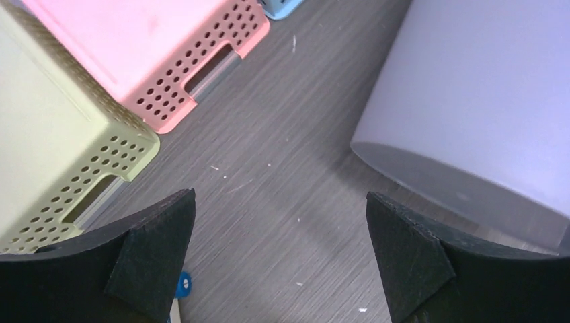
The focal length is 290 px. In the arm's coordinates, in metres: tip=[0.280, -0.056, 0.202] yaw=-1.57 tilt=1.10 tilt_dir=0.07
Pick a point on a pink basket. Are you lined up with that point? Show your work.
Pink basket: pixel (143, 43)
Going straight down, the gripper lands at: (304, 215)
Offset right in the image ≈ -0.160 m
Offset up in the image ≈ 0.173 m
Image right, in the arm's axes = (cos(yaw), sin(yaw)) = (cos(-1.57), sin(-1.57)) = (0.001, -1.000)
Image up, in the arm's axes = (-sin(yaw), cos(yaw)) = (1.000, 0.001)
Move = offset right × image right + offset up × image up = -0.160 × (0.001, -1.000) + 0.173 × (1.000, 0.001) = (0.173, 0.160) m
New position = tip + move = (0.280, -0.056) + (0.173, 0.160) = (0.453, 0.104) m
Distance to move = √(0.173² + 0.160²) = 0.236 m
Lined up (within 0.02 m)? 0.236 ≥ 0.02, so no
